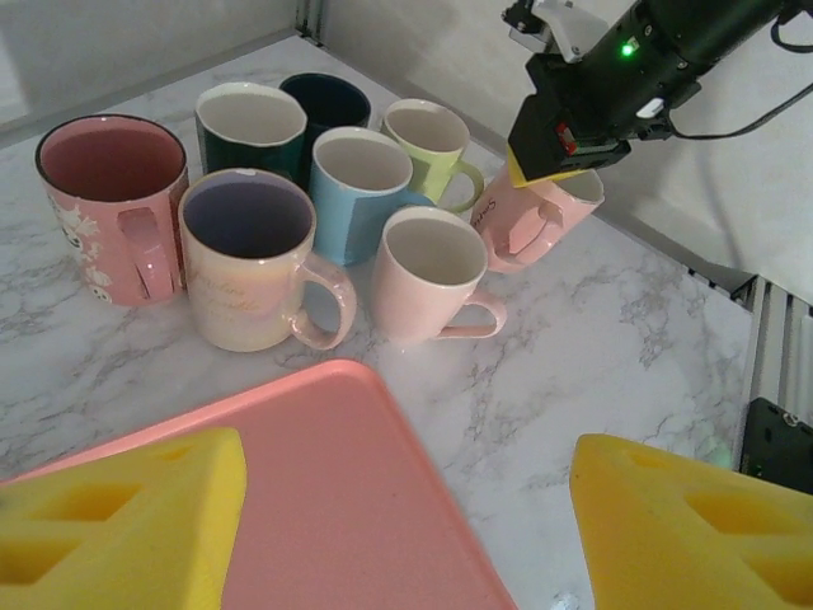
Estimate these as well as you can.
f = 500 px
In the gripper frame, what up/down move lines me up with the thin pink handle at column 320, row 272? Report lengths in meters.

Go 0.073 m down.

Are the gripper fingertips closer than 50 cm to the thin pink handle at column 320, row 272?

yes

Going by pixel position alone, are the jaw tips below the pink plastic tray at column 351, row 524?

No.

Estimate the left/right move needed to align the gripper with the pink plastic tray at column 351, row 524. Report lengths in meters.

0.040 m to the left, more or less.

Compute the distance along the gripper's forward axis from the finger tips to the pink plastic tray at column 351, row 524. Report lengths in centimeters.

Around 14.8 cm to go.

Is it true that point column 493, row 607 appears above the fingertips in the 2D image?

No.

